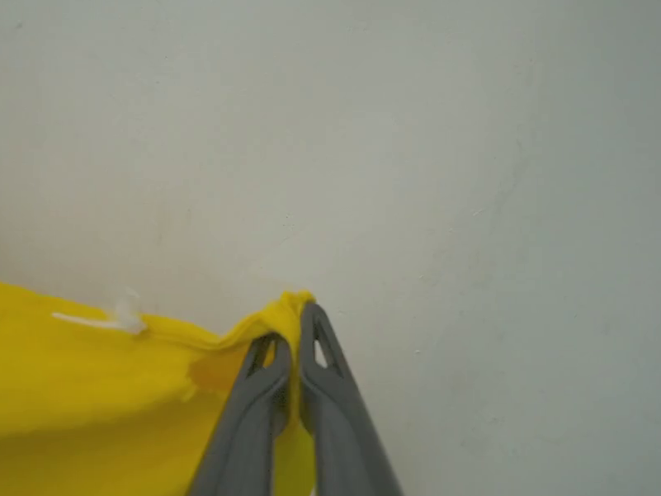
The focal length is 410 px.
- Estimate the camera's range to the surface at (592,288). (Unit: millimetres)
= 307
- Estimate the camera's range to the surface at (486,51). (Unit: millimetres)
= 261
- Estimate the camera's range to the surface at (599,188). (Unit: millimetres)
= 286
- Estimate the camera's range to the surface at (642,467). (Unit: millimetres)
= 361
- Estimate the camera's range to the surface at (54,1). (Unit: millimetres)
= 232
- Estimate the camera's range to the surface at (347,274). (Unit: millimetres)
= 294
